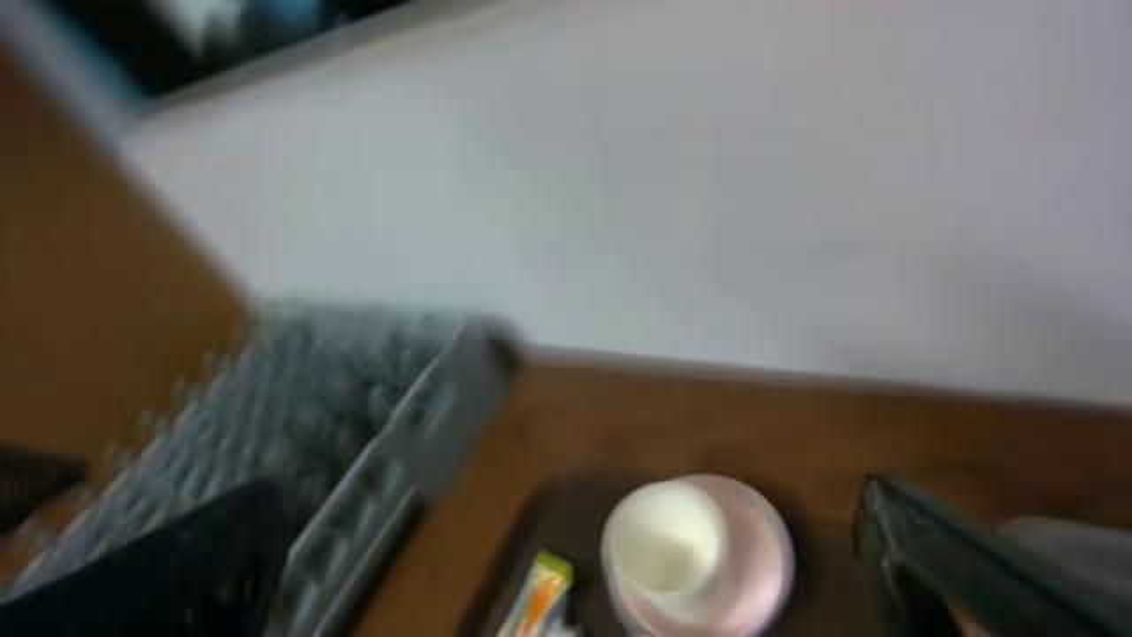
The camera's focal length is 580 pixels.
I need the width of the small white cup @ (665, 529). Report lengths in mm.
About 78 mm.
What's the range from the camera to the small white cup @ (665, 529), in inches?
15.0 in from the camera.
